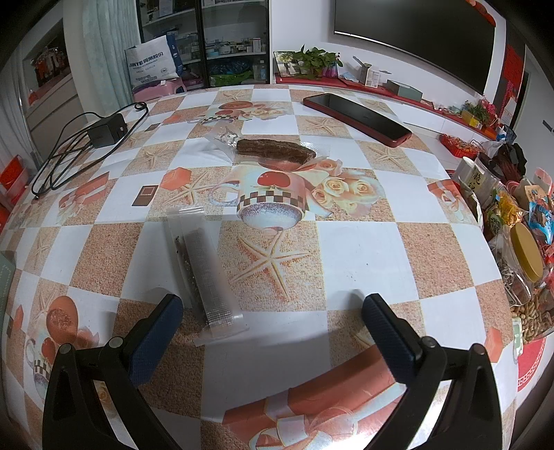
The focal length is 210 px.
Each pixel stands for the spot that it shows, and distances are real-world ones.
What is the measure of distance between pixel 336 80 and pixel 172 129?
159.0cm

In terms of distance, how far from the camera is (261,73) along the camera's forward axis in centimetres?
118.4

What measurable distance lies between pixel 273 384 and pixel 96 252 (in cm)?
15.6

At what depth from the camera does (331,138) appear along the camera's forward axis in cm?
21.0

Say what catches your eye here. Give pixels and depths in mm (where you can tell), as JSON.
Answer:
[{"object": "red-cased phone", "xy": [356, 115], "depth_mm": 238}, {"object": "long clear-wrapped snack stick", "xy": [200, 273]}]

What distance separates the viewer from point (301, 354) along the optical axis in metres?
0.094

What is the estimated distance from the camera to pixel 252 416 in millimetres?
74

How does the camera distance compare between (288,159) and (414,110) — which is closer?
(288,159)

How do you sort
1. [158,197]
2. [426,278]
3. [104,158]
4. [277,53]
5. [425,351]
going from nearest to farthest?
[425,351], [426,278], [158,197], [104,158], [277,53]

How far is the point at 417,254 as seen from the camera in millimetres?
125

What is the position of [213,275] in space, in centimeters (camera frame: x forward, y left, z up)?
(11.1, 3.2, -2.1)

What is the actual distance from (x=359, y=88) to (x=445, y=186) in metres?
1.488

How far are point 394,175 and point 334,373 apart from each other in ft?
0.582

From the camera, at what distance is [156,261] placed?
12.3 cm

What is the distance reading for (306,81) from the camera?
1.171 m

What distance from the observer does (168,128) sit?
0.235 meters

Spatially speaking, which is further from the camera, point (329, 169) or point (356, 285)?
point (329, 169)

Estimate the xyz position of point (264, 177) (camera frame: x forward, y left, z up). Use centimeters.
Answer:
(16.7, 0.6, 4.7)
